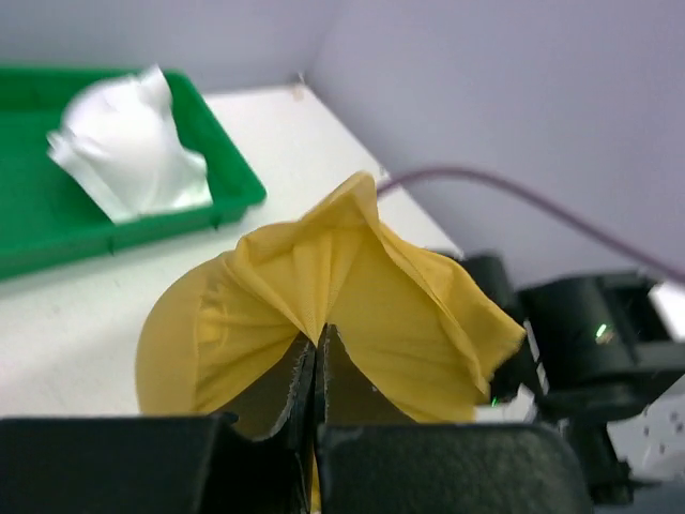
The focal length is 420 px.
Q1. From this vantage point, how far off is the cloth at <343, 311>?
[1] 14.5 cm [2] 31.6 cm
A1. [1] 14.5 cm

Q2. Depth to point <618, 207>, please.
[1] 63.9 cm [2] 22.8 cm [3] 38.2 cm [4] 107.0 cm
A2. [1] 63.9 cm

Q3. Estimate the distance from the camera to point <290, 306>.
[1] 13.3 cm [2] 7.3 cm
A3. [1] 13.3 cm

